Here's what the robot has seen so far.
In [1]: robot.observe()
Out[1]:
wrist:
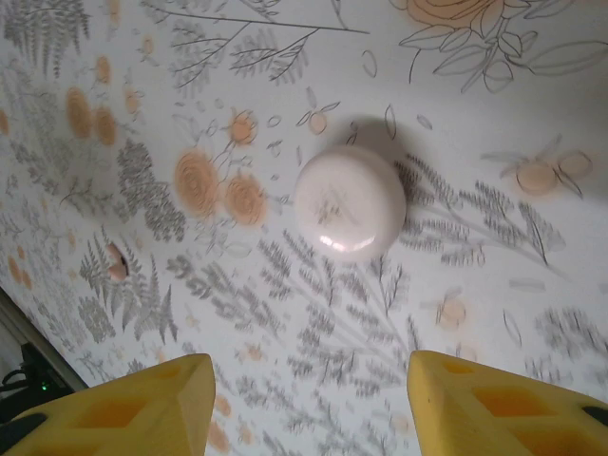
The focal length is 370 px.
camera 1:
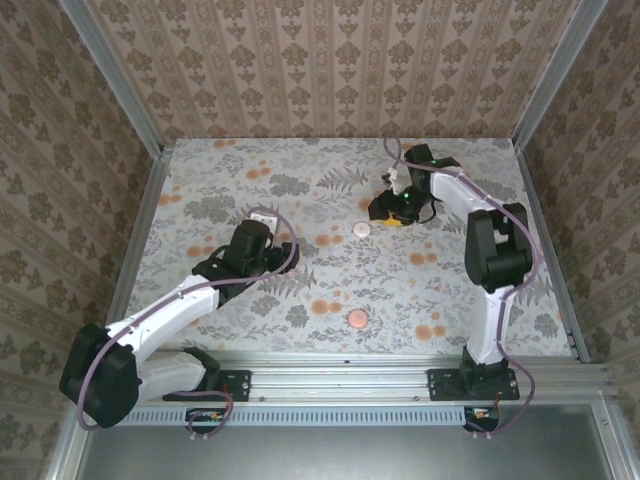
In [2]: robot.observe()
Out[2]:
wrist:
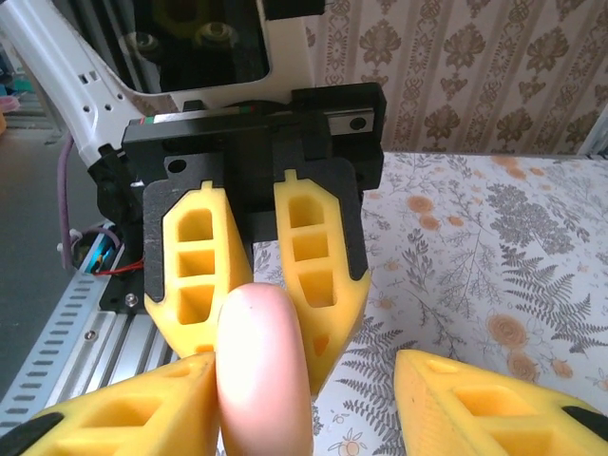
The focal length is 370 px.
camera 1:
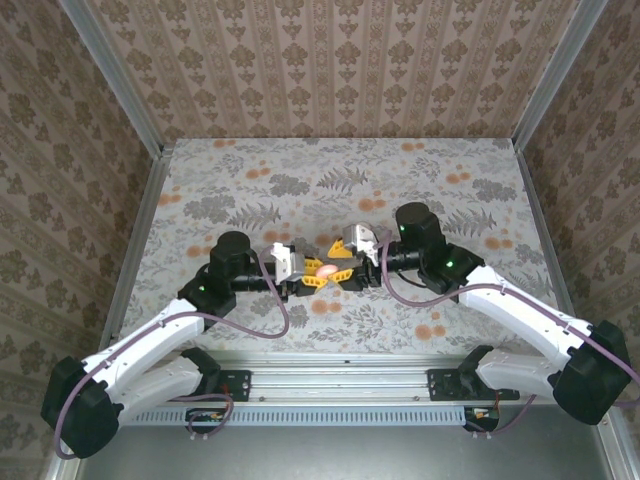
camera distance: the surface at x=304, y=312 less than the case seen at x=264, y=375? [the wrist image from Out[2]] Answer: no
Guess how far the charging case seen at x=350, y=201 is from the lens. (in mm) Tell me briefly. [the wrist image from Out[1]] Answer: The depth is 144 millimetres.
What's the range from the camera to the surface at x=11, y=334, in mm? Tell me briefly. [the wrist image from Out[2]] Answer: Looks like 374 millimetres.
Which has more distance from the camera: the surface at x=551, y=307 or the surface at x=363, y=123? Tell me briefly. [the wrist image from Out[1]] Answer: The surface at x=363, y=123 is the farther one.
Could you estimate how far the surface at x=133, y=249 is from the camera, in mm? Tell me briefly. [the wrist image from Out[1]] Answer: About 294 millimetres from the camera.
